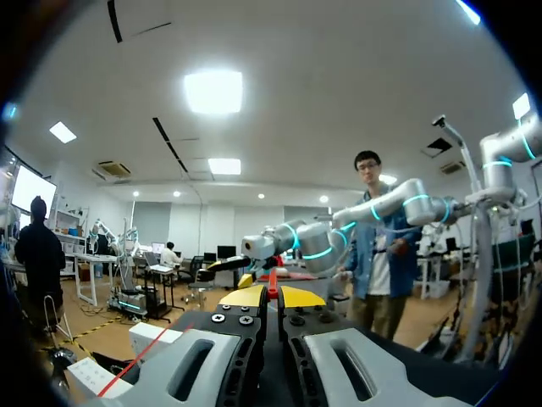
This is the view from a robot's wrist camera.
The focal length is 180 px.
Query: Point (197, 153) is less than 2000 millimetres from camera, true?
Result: no
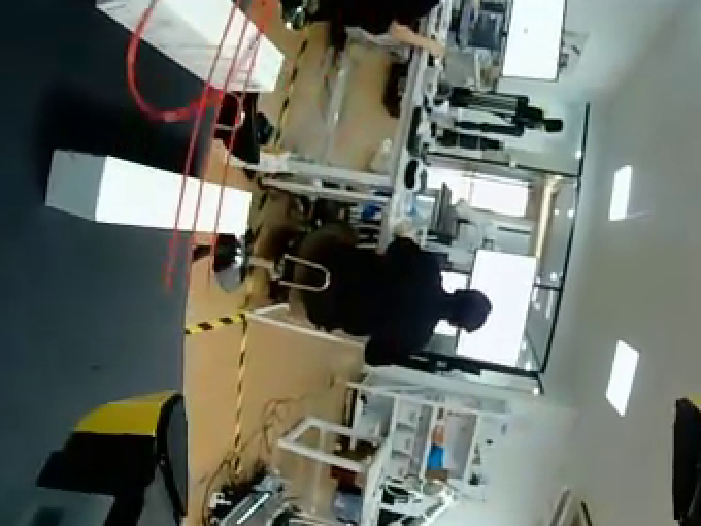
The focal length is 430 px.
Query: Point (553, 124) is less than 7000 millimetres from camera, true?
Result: yes
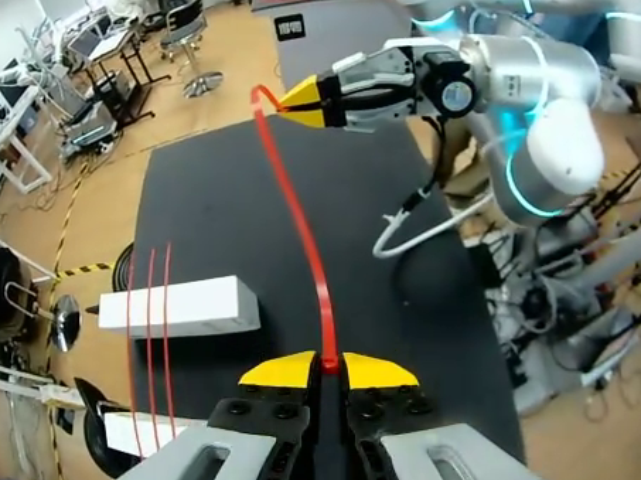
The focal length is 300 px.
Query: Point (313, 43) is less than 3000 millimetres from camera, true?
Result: yes
